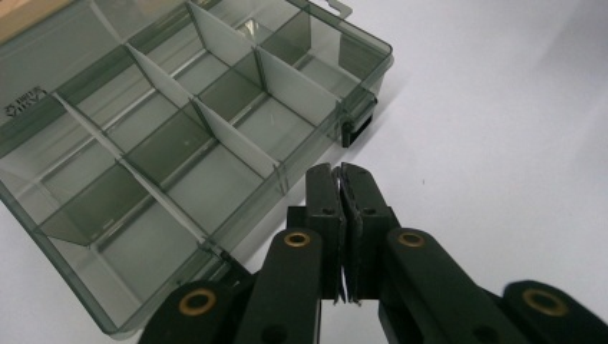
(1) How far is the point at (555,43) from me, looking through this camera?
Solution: Around 22.9 cm.
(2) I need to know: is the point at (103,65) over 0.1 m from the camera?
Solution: yes
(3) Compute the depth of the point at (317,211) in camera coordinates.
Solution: The point at (317,211) sits about 7.8 cm away.
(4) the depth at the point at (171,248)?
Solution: Depth: 17.2 cm.
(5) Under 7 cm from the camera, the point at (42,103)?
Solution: no
